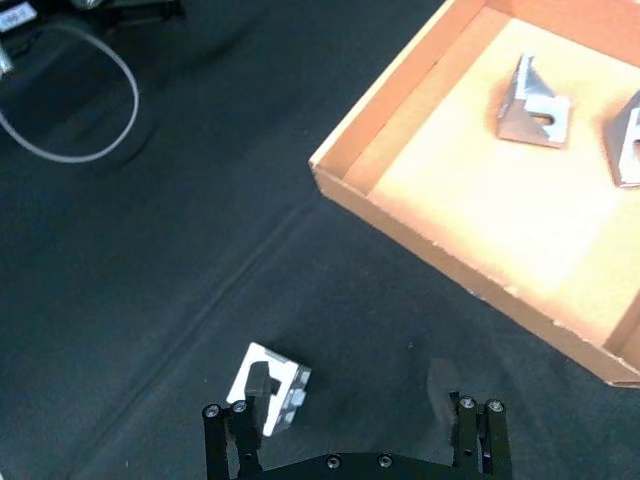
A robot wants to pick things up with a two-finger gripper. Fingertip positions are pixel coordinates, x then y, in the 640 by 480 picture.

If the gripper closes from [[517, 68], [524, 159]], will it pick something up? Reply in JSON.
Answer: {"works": true}

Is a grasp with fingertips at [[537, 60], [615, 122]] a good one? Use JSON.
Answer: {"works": false, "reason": "misses"}

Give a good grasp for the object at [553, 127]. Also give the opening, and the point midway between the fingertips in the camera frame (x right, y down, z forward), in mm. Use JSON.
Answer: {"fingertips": [[524, 165], [545, 64]], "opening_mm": 79, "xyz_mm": [137, -81, 248]}

